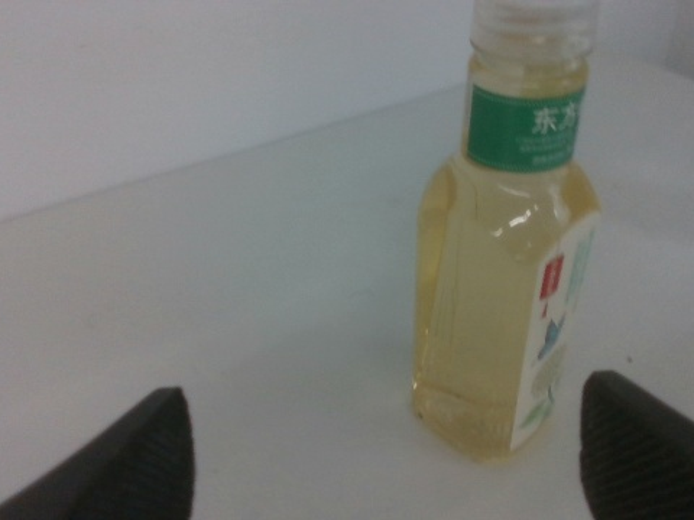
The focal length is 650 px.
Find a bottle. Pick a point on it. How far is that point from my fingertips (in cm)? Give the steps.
Where the fingertips would meet: at (391, 430), depth ≈ 11.9 cm
Bottle: at (509, 202), depth ≈ 23.0 cm
Forward = object depth - fingertip depth = 23.0 - 11.9 = 11.1 cm
Right of the fingertips ≈ 4.5 cm
Down from the fingertips ≈ -5.1 cm
Total distance = √(forward² + right² + down²) = √(11.1² + 4.5² + (-5.1)²) = 13.0 cm
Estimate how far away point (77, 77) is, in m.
0.465
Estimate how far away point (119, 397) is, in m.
0.351
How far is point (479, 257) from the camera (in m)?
0.244
